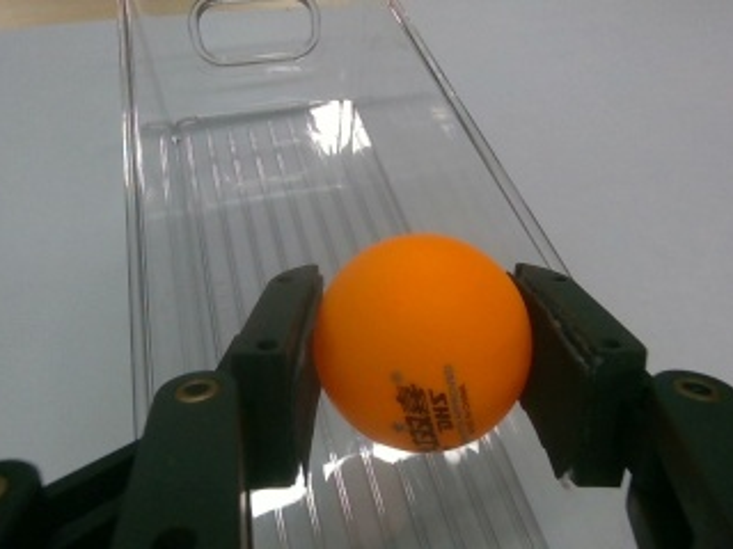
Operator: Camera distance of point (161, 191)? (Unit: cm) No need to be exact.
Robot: 22 cm
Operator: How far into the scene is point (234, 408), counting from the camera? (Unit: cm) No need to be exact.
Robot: 7 cm
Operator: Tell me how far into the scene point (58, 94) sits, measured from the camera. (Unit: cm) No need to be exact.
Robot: 26 cm
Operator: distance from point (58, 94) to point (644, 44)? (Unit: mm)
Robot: 355 mm
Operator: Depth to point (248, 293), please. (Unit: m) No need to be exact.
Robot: 0.20 m
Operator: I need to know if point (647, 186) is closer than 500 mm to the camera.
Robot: Yes
